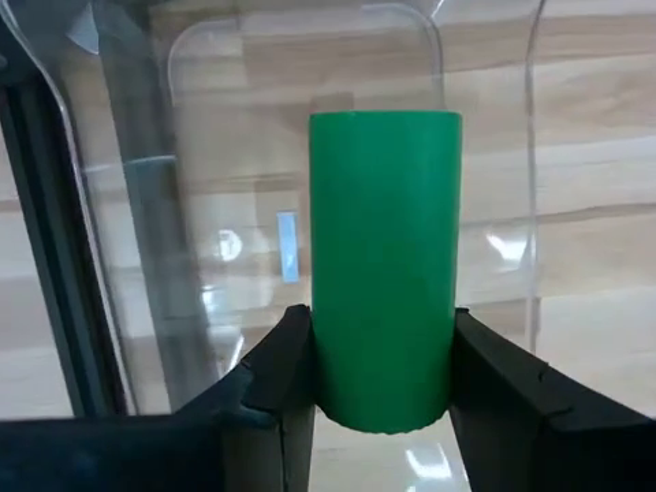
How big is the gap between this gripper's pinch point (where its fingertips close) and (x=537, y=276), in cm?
18.3

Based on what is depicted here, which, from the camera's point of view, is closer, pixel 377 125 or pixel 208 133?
pixel 377 125

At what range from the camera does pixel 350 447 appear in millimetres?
279

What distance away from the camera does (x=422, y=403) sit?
3.35 inches

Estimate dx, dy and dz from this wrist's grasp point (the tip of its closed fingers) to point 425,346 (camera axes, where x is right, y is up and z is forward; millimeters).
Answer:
(5, 1, -26)

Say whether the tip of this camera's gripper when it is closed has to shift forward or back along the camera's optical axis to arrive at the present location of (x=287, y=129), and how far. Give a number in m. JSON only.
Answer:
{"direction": "forward", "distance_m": 0.131}

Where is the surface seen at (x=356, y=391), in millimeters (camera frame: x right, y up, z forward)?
(5, -28, 84)

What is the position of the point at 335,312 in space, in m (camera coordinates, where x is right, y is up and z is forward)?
(0.002, -0.013, 0.084)

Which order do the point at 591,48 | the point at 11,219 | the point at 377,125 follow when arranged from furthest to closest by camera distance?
the point at 11,219 → the point at 591,48 → the point at 377,125

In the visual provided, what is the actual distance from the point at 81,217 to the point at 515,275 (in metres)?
0.245

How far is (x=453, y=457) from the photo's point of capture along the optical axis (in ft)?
0.918

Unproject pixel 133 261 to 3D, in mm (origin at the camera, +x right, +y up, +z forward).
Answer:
(-111, -9, 255)

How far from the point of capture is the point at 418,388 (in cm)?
8.4

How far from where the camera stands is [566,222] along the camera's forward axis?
24.8 cm

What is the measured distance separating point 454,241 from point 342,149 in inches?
1.12

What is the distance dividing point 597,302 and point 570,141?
9.8cm

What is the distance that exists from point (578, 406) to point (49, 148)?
253 mm

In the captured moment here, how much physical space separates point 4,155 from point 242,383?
24.8 centimetres

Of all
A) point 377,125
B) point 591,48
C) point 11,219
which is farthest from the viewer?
point 11,219

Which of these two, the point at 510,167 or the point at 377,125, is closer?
the point at 377,125

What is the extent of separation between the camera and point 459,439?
0.090 metres

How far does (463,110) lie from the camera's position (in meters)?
0.237

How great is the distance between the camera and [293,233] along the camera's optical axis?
0.251 m

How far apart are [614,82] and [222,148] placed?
0.215m

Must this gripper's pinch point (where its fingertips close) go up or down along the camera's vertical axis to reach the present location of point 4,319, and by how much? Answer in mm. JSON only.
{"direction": "down", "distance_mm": 23}

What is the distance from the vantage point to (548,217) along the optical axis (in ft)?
0.813

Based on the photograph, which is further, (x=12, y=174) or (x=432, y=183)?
(x=12, y=174)
